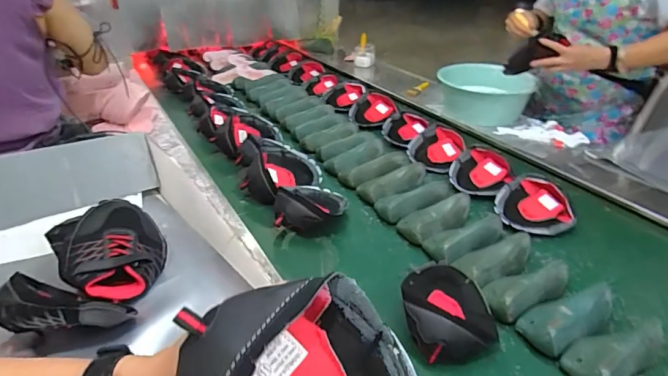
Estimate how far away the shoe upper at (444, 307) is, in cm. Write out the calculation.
Endpoints: (423, 265), (471, 359)
True span ≈ 16.7 cm
Apparent span = √((471 - 423)² + (359 - 265)²) = 106 px
Focal length ≈ 420 px
Depth = focal length · true span / apparent span = 420 · 16.7 / 106 = 66.2 cm
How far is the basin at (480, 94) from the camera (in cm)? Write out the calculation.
Endpoints: (437, 80), (536, 80)
True span ≈ 33.5 cm
Apparent span = 536 - 437 = 99 px
Depth = focal length · true span / apparent span = 420 · 33.5 / 99 = 142.1 cm
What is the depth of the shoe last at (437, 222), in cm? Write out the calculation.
Endpoints: (397, 232), (470, 198)
True span ≈ 17.0 cm
Apparent span = √((470 - 397)² + (232 - 198)²) = 81 px
Depth = focal length · true span / apparent span = 420 · 17.0 / 81 = 88.1 cm
